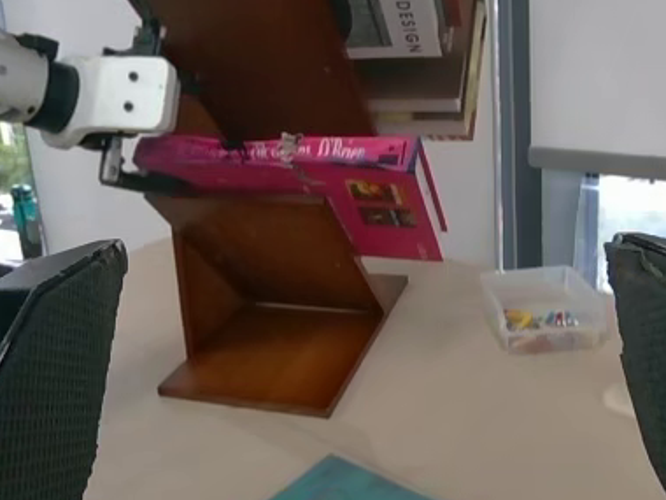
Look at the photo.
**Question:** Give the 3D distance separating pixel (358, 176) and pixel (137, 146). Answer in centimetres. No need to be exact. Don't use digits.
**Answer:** Seventeen centimetres.

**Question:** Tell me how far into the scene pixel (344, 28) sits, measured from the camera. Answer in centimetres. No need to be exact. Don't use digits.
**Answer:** Fifty-five centimetres.

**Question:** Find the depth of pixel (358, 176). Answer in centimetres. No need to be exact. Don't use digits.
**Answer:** Fifty centimetres.

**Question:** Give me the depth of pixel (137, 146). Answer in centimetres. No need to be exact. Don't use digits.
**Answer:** Fifty-three centimetres.

